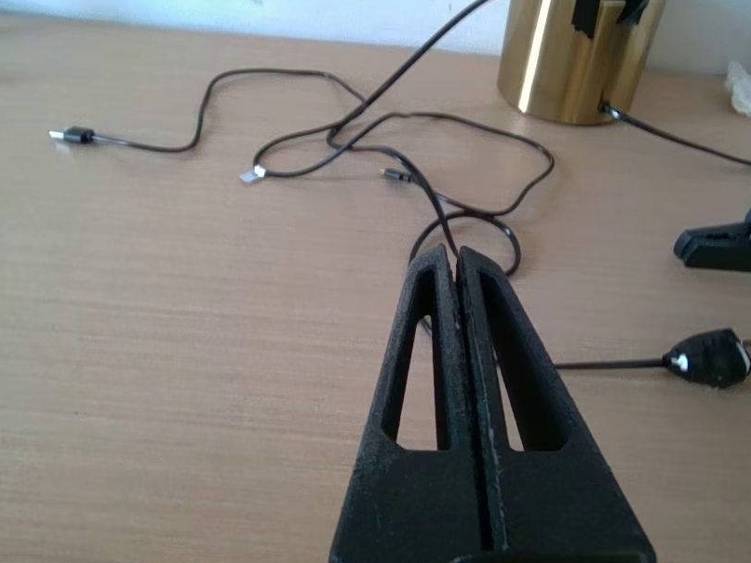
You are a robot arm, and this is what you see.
**Let me know the length of the small black plug at (708, 360).**
46 millimetres.

**How wide do my fingers need to spread to hold the small black plug at (708, 360)?**
32 millimetres.

**Tell me the distance from the viewpoint to the small black plug at (708, 360).**
337 millimetres.

